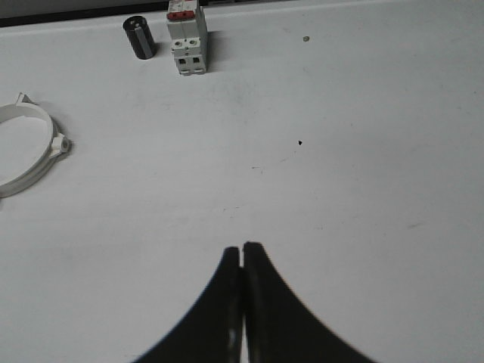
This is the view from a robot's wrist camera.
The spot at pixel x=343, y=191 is 0.0 centimeters above the table.
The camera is 33.1 centimeters above the table.
